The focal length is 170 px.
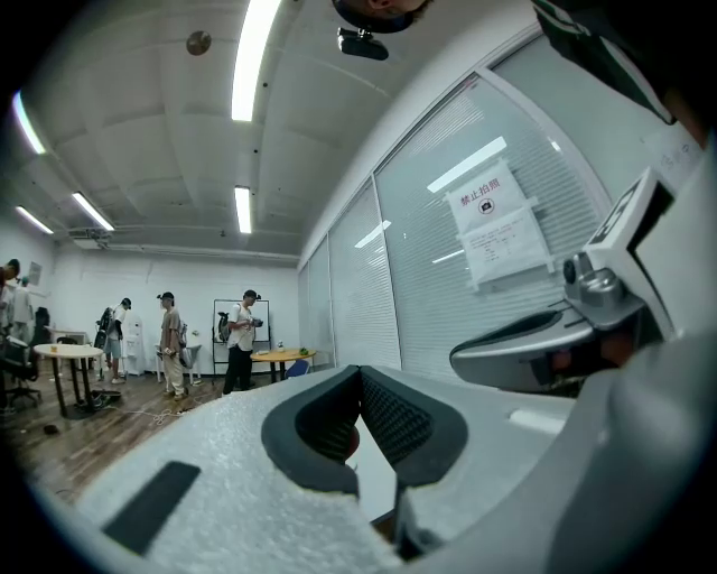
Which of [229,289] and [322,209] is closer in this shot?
[322,209]

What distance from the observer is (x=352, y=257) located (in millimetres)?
1624

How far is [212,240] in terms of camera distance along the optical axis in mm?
3050

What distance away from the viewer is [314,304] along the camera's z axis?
2.693 meters

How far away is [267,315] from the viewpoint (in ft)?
11.214

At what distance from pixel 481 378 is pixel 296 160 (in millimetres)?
3134

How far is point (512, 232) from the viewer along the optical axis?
50.0 cm

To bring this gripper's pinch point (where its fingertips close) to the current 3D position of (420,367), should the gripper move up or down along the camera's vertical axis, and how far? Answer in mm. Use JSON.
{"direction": "down", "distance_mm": 434}

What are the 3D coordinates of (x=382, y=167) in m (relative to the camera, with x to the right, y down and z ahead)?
(0.195, -0.956, 1.241)

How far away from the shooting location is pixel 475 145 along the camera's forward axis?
58.8 centimetres

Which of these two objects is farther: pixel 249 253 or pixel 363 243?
pixel 249 253

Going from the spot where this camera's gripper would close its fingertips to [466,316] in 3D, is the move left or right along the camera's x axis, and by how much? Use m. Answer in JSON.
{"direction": "right", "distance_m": 0.477}

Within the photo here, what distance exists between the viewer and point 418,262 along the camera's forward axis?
0.937 metres

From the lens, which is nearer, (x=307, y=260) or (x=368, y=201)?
(x=368, y=201)

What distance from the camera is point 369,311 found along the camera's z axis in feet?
4.398

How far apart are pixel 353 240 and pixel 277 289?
3.005 meters

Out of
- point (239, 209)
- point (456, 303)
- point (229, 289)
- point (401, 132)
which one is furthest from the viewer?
point (229, 289)

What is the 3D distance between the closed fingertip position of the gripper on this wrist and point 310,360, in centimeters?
321.1

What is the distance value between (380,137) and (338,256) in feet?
4.218

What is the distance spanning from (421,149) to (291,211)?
3.272 meters

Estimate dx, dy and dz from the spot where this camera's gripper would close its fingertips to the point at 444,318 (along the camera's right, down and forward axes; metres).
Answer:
(0.417, 0.129, 0.674)

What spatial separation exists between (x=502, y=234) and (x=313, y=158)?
2.779 metres

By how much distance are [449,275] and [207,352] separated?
4.415 m

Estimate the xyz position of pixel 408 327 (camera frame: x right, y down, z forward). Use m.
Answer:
(0.300, 0.276, 0.988)

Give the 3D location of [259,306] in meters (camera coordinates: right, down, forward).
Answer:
(-2.184, 0.528, 3.378)

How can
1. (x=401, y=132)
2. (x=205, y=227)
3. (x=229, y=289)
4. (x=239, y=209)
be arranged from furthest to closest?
(x=229, y=289)
(x=205, y=227)
(x=239, y=209)
(x=401, y=132)

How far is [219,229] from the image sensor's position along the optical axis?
2.643 metres
